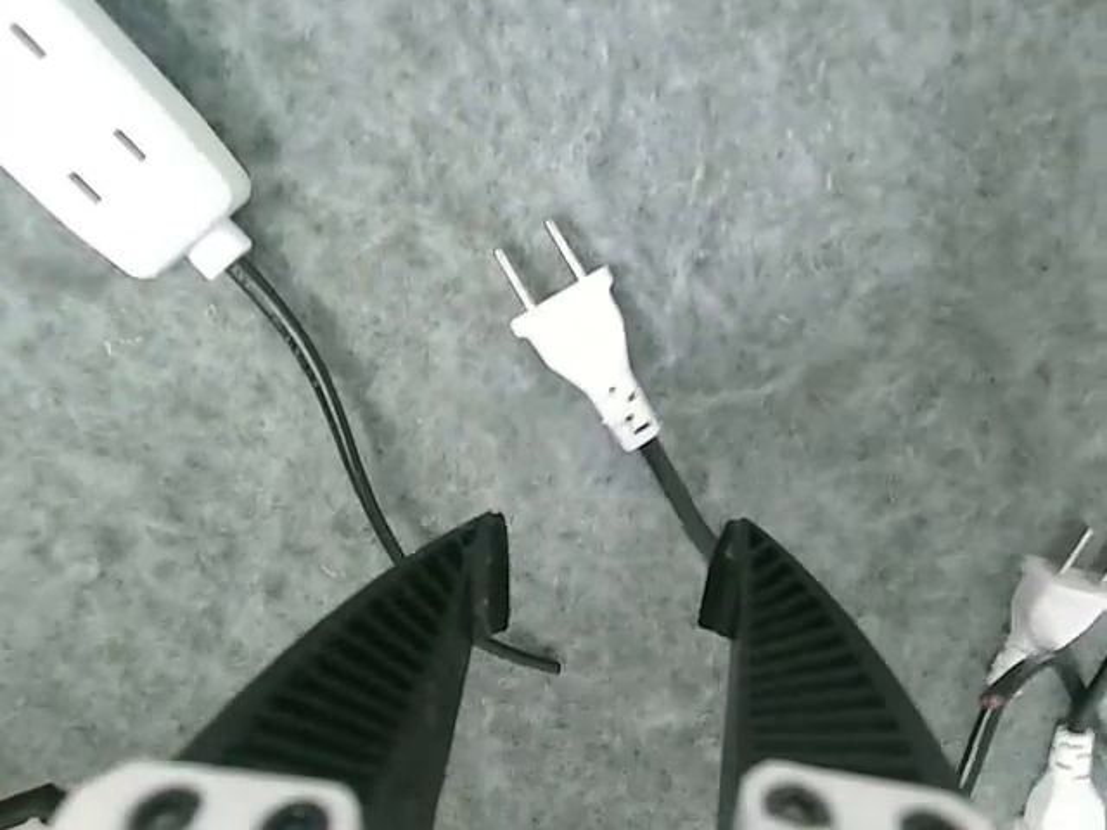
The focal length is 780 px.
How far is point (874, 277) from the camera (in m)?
0.185
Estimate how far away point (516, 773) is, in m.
0.217
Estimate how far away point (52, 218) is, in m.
0.164
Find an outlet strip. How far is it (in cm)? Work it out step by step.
Pixel: (104, 140)
Edges: (40, 202), (170, 83)
Span in the image = √((170 - 40)² + (202 - 83)²) = 176 px
Actual span ≈ 3.3 cm
Distance from the camera = focal length · actual span / span in the image = 780 · 3.3 / 176 = 14.6 cm
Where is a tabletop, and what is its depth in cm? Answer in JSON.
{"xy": [900, 154], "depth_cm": 17.8}
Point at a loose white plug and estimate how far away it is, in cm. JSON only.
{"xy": [578, 338], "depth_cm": 17.3}
